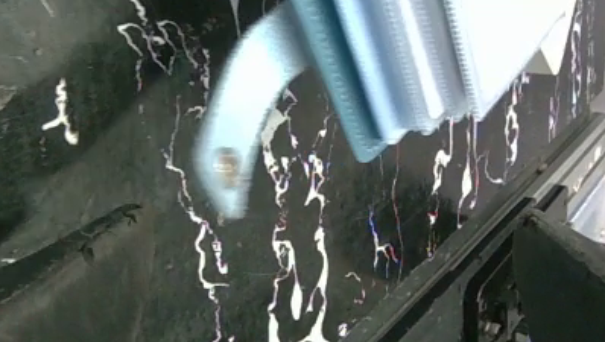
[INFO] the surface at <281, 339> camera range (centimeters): 25.4
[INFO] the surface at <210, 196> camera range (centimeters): 20.9
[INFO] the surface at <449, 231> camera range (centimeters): 37.2
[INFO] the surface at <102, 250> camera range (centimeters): 12.0
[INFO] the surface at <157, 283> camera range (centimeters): 19.7
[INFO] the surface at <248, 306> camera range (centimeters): 23.4
